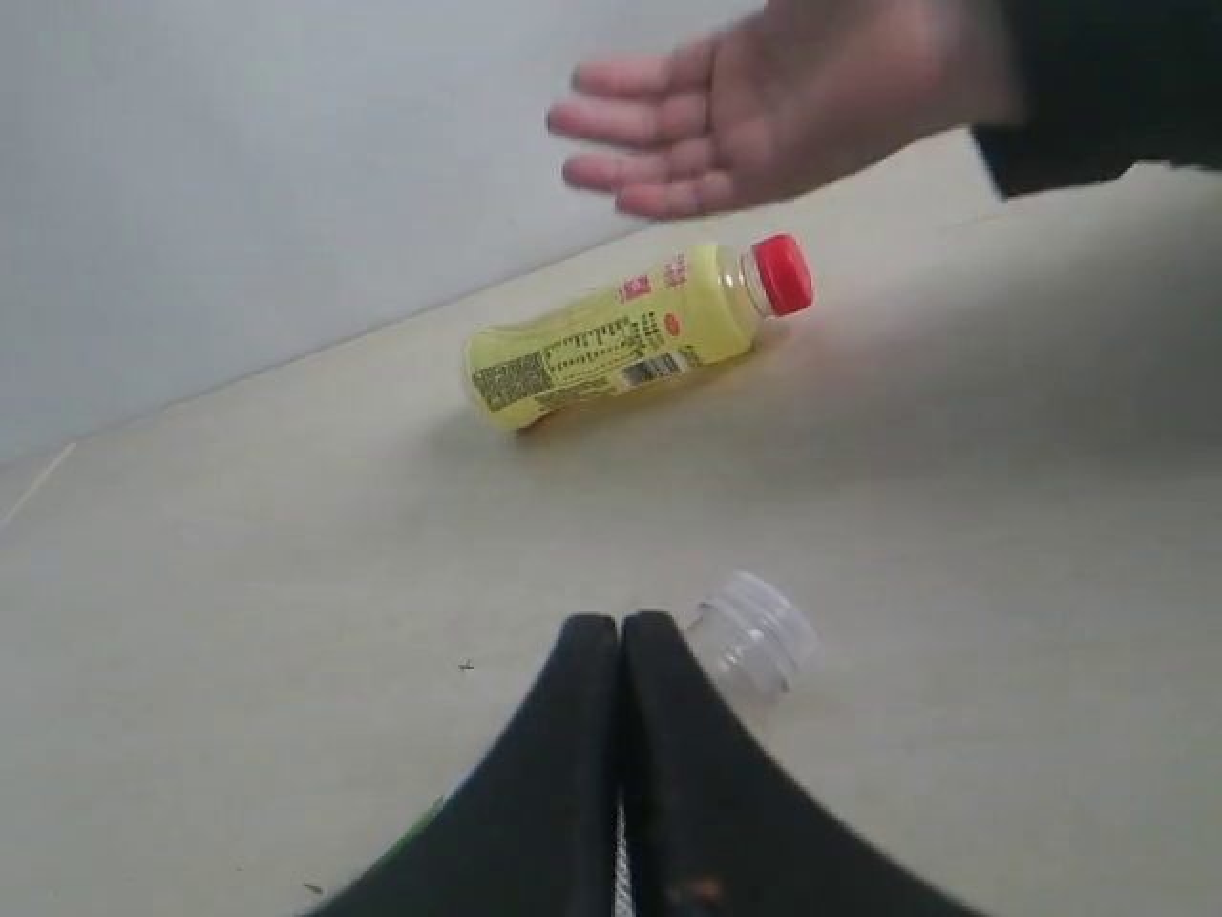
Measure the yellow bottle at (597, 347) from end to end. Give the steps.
Actual size: about 20.2 cm
Endpoints: (472, 397), (807, 266)
Apparent size = sqrt((807 - 472)^2 + (397 - 266)^2) = 360 px
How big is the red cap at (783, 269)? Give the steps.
Actual size: about 4.1 cm
Endpoints: (770, 237), (799, 310)
Apparent size = sqrt((799 - 770)^2 + (310 - 237)^2) = 79 px
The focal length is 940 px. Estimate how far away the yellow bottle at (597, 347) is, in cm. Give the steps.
Distance = focal length * actual size / apparent size = 940 * 20.2 / 360 = 52.7 cm
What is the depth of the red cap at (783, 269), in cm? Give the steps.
Distance = focal length * actual size / apparent size = 940 * 4.1 / 79 = 48.8 cm
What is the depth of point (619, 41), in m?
0.628
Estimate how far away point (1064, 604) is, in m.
0.319
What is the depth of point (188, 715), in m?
0.534
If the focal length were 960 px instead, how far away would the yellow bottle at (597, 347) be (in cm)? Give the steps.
Distance = focal length * actual size / apparent size = 960 * 20.2 / 360 = 53.9 cm
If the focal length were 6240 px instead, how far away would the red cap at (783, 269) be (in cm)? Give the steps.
Distance = focal length * actual size / apparent size = 6240 * 4.1 / 79 = 323.8 cm
